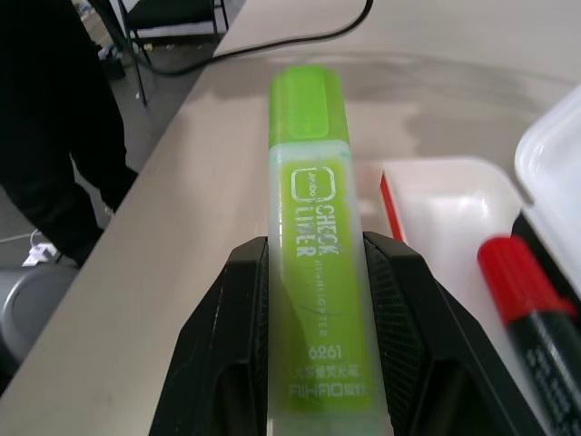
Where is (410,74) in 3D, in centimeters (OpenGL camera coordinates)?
(8.8, 10.2, -25.2)

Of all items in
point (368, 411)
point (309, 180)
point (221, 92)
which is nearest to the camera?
point (368, 411)

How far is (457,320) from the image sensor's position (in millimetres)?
64

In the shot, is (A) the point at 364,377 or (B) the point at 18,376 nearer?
(A) the point at 364,377

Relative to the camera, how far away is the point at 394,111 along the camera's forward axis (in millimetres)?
222

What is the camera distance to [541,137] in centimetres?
15.0

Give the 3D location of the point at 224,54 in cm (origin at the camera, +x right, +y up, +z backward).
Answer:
(-5.3, 14.3, -31.1)

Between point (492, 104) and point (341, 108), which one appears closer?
point (341, 108)

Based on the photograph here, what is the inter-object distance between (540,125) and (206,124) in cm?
18.4

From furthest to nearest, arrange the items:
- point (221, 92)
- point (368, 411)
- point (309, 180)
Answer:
point (221, 92) → point (309, 180) → point (368, 411)

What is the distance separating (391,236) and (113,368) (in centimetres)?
11.9

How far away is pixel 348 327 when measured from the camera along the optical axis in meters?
0.077

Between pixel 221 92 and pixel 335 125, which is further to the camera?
pixel 221 92

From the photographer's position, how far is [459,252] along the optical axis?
0.476ft

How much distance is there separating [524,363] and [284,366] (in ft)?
0.287

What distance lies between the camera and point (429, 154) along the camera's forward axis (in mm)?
189

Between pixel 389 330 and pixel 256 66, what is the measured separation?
0.263 metres

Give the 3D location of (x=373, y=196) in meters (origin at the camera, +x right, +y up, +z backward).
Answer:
(0.041, 0.010, -0.169)

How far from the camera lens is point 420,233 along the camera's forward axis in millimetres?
152

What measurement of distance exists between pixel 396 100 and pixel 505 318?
0.510 feet

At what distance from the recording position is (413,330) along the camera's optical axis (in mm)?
61

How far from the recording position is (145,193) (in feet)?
0.636

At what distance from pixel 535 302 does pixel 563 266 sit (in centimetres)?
2.4
